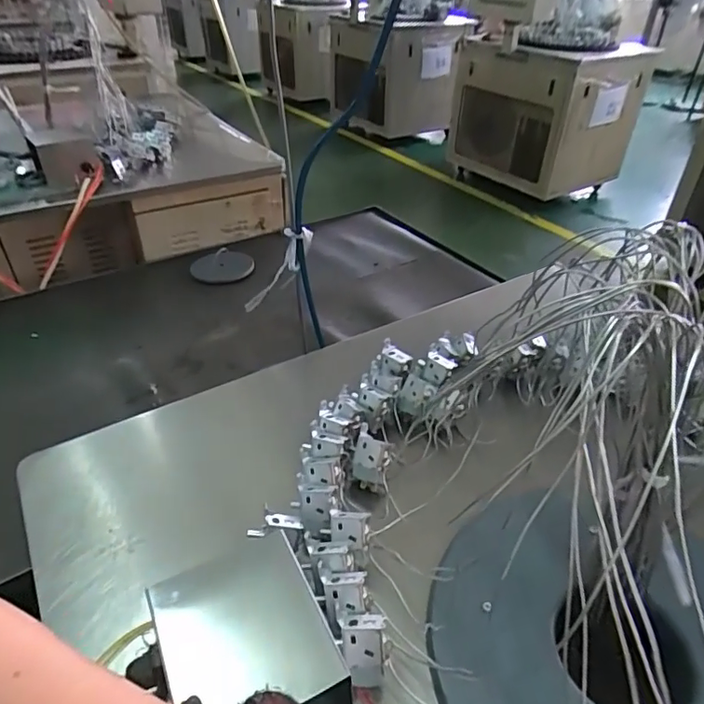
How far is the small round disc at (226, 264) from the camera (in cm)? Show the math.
Edges: (189, 268), (254, 264)
Actual span ≈ 16.6 cm
Span in the image = √((254 − 189)² + (268 − 264)²) = 65 px
Focal length ≈ 530 px
Distance from the camera = focal length × actual span ÷ span in the image = 530 × 16.6 ÷ 65 = 135.4 cm
